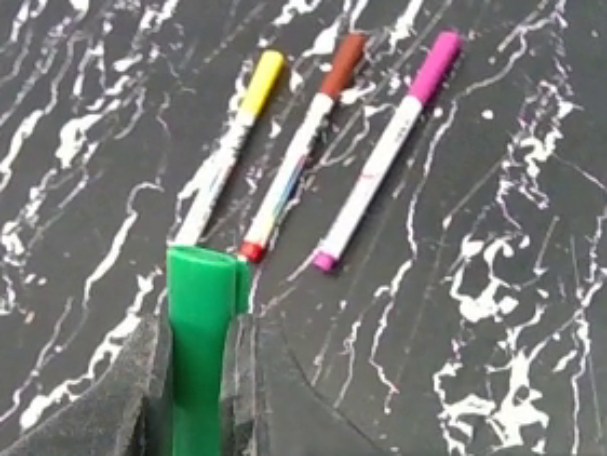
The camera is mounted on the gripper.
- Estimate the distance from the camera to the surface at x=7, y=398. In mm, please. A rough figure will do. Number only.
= 482
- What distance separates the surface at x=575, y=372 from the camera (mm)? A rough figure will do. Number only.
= 348
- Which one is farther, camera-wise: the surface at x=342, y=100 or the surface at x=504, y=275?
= surface at x=342, y=100
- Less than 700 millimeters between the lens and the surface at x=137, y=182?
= yes
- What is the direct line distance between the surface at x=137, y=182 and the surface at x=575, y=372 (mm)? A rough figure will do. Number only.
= 286
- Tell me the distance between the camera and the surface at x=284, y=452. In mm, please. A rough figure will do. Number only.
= 84
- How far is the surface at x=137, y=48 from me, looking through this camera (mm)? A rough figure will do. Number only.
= 585
